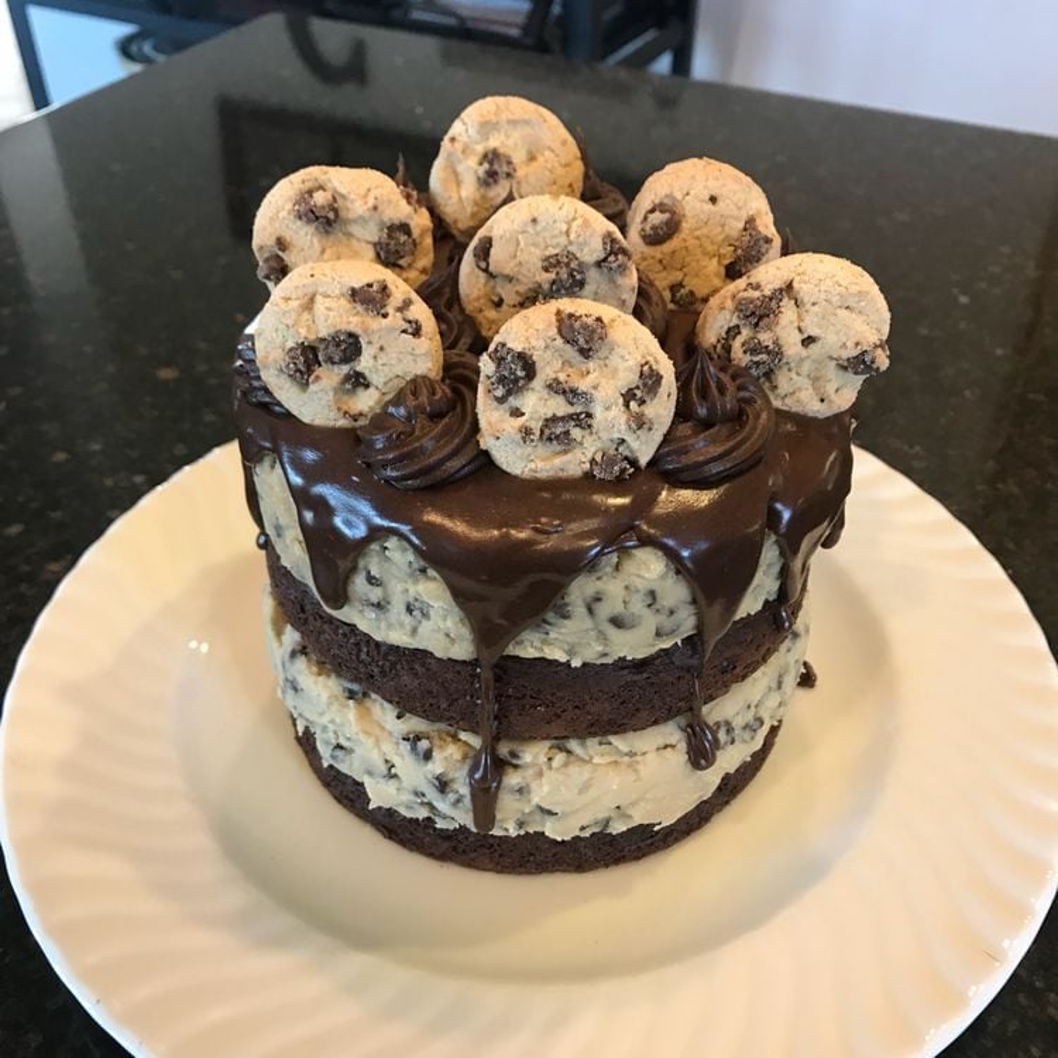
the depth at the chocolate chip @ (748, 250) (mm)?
496
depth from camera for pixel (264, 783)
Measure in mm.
520
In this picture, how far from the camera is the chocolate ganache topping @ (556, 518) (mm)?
423
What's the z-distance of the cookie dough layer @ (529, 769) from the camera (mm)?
476
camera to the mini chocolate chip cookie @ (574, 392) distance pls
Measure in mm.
425
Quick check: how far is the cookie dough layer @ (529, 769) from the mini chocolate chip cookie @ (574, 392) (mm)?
110
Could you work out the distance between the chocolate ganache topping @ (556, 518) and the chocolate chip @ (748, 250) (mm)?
119
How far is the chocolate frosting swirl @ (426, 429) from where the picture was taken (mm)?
433
